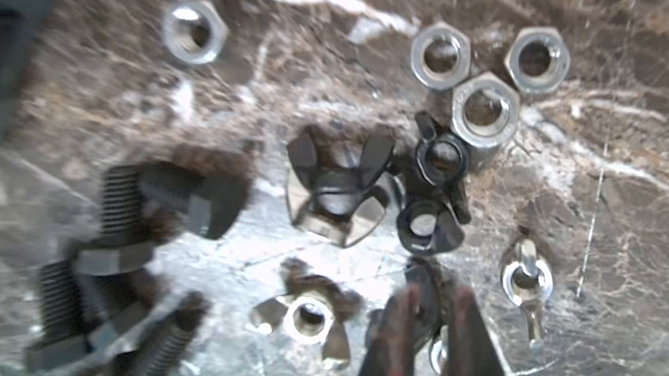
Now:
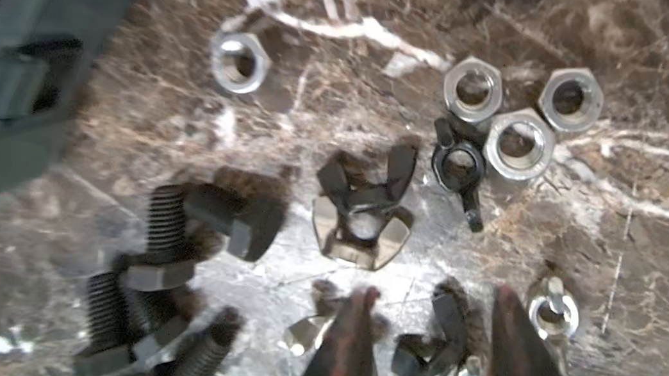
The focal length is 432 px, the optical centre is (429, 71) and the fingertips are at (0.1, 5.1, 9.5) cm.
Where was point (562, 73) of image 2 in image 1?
[528, 32]
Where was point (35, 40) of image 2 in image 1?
out of view
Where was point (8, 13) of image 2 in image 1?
out of view
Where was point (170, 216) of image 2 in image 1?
[124, 196]
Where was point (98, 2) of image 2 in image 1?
out of view
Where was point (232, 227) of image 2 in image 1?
[190, 203]
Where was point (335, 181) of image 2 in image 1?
[304, 158]
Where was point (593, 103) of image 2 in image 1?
[559, 63]
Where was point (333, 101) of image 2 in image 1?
[296, 70]
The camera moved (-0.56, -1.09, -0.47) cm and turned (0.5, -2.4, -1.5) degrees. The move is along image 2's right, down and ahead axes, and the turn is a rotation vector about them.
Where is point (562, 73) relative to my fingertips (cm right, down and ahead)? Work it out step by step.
In image 1: (528, 32)
Lens distortion: small, but non-square pixels can throw off triangulation
Depth by eye ≈ 15.2 cm
Right of the camera = (x - centre x) × depth / focal length = (562 - 429) × 15.2 / 432 = 4.7 cm
Down from the camera = (y - centre y) × depth / focal length = (73 - 71) × 15.2 / 432 = 0.1 cm
From the fingertips = (right, down, depth) - fingertips = (4.7, 0.1, 15.2) - (0.1, 5.1, 9.5) = (4.6, -5.0, 5.7) cm
Between the fingers? no
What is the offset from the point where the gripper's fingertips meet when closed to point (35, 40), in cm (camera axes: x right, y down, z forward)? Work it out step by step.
In image 1: out of view, so can't triangulate
Depth by eye ≈ 13.6 cm
Right of the camera = (x - centre x) × depth / focal length = (35 - 429) × 13.6 / 432 = -12.4 cm
Down from the camera = (y - centre y) × depth / focal length = (40 - 71) × 13.6 / 432 = -1.0 cm
From the fingertips = (right, down, depth) - fingertips = (-12.4, -1.0, 13.6) - (0.1, 5.1, 9.5) = (-12.5, -6.1, 4.1) cm
Between the fingers? no
